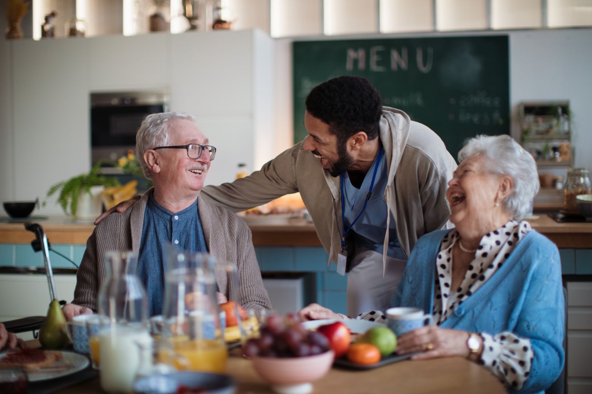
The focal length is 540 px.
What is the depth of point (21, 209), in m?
3.27
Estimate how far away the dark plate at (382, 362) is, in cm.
111.3
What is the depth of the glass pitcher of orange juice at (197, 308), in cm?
96.9
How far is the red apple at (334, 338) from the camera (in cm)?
112.5
